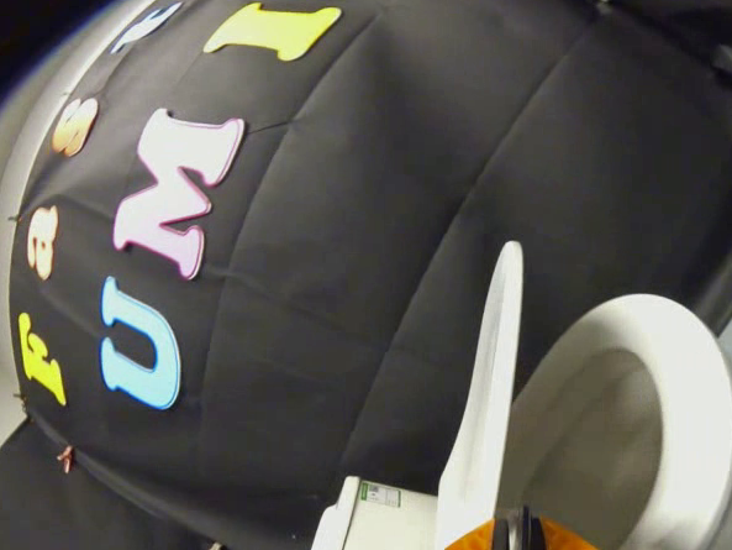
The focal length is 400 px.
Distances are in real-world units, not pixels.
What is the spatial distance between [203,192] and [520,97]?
612mm

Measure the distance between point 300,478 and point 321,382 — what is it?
31.8cm

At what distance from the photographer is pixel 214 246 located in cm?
78.6

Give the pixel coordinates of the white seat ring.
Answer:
(696,415)

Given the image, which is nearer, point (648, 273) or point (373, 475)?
point (648, 273)

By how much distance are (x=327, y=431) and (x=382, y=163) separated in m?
0.61

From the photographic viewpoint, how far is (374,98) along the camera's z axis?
65.9 centimetres

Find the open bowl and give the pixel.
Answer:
(584, 455)

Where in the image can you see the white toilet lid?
(489, 392)

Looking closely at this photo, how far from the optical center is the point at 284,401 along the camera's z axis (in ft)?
2.67

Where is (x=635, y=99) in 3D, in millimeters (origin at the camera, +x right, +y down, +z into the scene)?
(419, -395, 547)

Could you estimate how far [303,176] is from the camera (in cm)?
71.4

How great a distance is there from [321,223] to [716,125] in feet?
2.50

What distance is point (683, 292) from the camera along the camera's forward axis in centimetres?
58.2

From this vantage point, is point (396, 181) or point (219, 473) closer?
point (396, 181)

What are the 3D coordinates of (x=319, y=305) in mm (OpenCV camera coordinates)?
(-88, 61, 752)

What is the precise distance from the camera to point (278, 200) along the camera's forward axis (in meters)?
0.73

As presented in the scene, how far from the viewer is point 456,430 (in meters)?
0.74

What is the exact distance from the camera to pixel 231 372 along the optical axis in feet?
2.73

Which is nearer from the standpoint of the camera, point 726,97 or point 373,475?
point 726,97
